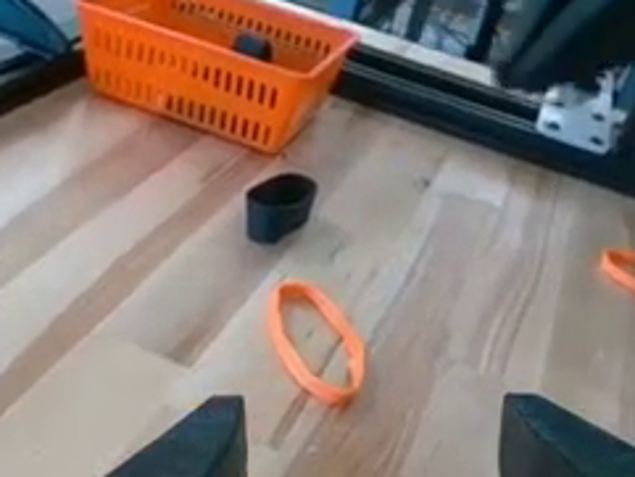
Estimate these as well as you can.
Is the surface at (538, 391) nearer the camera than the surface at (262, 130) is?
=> Yes
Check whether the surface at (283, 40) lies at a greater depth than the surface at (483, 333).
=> Yes
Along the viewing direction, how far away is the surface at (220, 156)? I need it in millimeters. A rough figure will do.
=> It's roughly 498 millimeters from the lens.
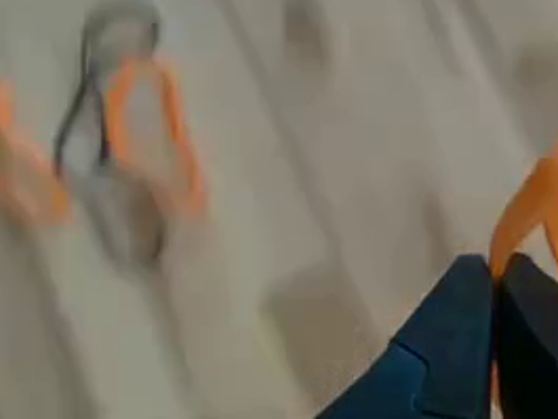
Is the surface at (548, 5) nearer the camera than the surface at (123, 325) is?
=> Yes
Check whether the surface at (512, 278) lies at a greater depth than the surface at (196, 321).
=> No
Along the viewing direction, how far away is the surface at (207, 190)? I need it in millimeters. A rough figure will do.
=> It's roughly 319 millimeters from the lens.
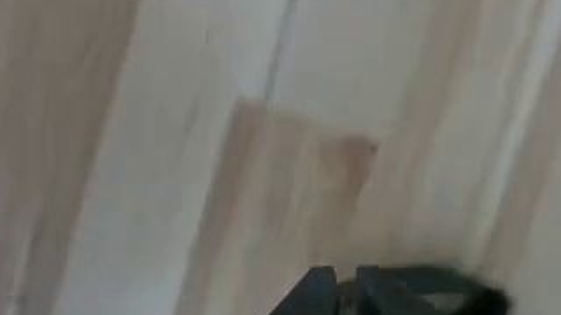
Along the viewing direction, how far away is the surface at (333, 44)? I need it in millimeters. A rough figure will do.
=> It's roughly 162 millimeters from the lens.
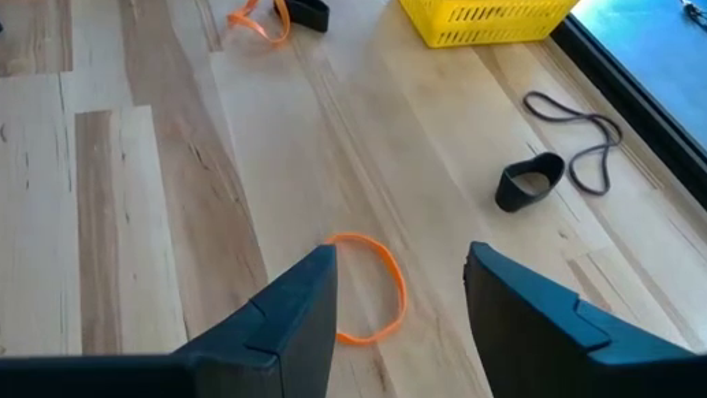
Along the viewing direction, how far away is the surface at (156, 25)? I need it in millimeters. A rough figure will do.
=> It's roughly 337 millimeters from the lens.
